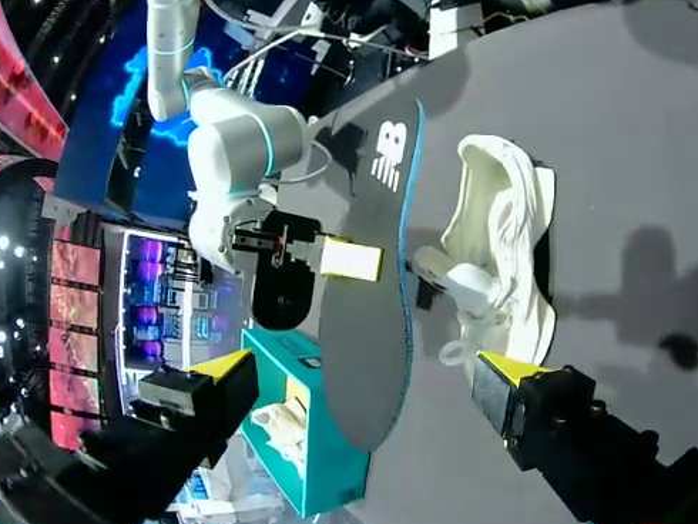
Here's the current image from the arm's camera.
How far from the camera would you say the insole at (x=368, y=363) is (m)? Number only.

0.190

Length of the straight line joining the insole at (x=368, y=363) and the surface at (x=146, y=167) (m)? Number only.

2.406

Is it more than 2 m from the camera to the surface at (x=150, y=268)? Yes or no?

Yes

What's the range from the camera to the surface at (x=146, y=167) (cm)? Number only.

183.9

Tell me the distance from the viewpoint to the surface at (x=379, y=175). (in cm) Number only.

20.9

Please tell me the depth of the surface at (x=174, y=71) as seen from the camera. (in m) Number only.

0.448

